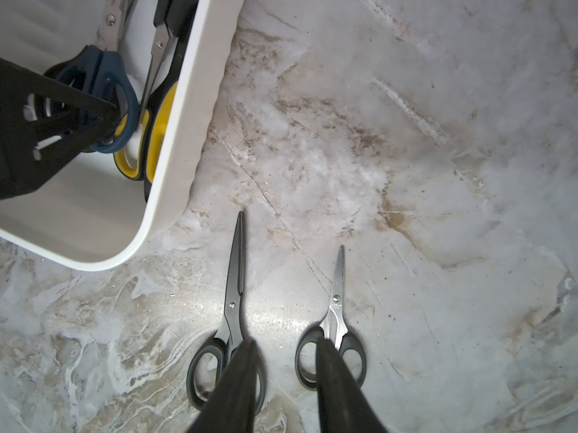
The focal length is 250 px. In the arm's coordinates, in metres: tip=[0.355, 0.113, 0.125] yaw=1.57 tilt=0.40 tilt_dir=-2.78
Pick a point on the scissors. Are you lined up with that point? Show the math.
Scissors: at (330, 328)
Where the gripper would land: (308, 264)
Offset right in the picture ≈ 0.019 m
Offset up in the picture ≈ -0.050 m
Picture right, in the arm's axes = (cos(yaw), sin(yaw)) = (cos(1.57), sin(1.57)) = (0.001, 1.000)
Picture up, in the arm's axes = (-sin(yaw), cos(yaw)) = (-1.000, 0.001)
Move = offset right × picture right + offset up × picture up = 0.019 × (0.001, 1.000) + (-0.050) × (-1.000, 0.001) = (0.050, 0.019) m
New position = tip + move = (0.355, 0.113) + (0.050, 0.019) = (0.405, 0.132) m
Distance to move = √(0.050² + 0.019²) = 0.053 m
Lined up (within 0.02 m)? 0.053 ≥ 0.02, so no
